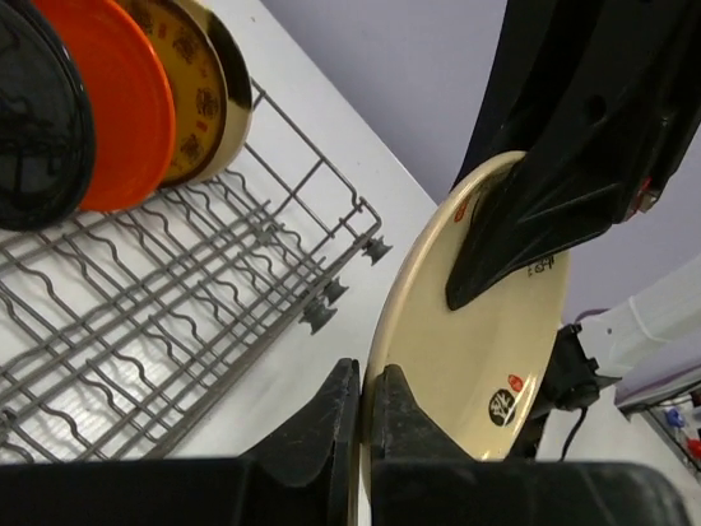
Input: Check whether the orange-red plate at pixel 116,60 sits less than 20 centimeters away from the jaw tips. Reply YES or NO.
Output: NO
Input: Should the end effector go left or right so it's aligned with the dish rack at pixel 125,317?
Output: left
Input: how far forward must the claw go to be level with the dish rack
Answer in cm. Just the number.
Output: 14.3
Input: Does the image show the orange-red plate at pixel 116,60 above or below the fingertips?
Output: above
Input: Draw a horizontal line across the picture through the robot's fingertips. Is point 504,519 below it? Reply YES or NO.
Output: YES
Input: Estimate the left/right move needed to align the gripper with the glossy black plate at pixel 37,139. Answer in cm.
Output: left 20.3
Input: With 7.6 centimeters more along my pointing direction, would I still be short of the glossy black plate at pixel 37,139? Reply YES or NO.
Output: YES
